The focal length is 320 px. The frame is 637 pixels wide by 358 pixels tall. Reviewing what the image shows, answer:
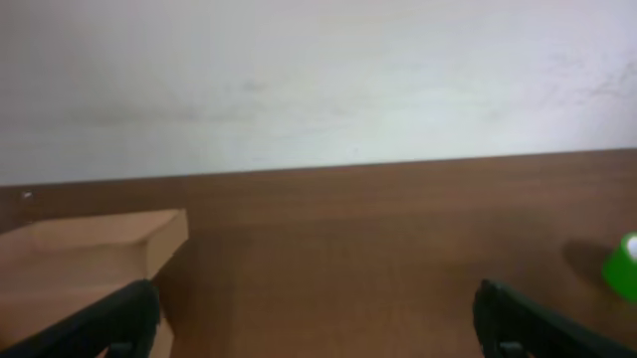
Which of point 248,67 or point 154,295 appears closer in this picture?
point 154,295

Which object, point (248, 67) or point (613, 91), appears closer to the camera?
point (248, 67)

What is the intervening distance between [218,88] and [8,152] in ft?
1.258

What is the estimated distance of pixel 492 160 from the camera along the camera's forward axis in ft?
2.152

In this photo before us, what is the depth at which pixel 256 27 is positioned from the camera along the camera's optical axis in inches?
18.72

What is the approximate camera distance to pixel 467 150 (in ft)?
2.161

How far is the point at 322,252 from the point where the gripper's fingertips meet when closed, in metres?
0.380

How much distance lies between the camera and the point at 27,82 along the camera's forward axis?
1.586 feet

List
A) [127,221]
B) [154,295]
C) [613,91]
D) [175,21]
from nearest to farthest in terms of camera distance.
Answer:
[154,295] → [127,221] → [175,21] → [613,91]

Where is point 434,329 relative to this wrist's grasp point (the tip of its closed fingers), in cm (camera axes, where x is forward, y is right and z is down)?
(28.3, 13.6, 14.3)

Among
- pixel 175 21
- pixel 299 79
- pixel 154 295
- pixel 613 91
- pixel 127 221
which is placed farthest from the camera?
pixel 613 91

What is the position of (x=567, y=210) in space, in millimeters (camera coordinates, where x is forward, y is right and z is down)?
(542, 420, 52)

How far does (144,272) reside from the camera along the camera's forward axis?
318 mm

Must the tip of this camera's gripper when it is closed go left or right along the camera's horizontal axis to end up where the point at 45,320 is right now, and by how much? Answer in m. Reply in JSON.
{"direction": "left", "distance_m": 0.268}

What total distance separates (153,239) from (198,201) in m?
0.216

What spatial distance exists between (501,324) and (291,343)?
0.329 meters

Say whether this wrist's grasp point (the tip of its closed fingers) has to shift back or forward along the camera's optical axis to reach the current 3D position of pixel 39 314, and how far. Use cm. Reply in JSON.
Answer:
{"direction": "forward", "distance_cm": 21.2}

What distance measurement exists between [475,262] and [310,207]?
262mm

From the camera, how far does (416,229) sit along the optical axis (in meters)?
0.506

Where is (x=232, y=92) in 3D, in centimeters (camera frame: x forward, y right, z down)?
(53.1, -14.4, -14.3)

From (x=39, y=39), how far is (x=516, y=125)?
810mm

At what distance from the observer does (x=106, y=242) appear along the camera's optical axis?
16.73 inches

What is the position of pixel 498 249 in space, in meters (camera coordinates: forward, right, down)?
(0.474, 0.263, 0.102)

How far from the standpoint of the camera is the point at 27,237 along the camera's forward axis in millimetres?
410

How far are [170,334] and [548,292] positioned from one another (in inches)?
18.63

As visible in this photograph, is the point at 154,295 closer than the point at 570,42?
Yes

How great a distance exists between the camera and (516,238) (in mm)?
492
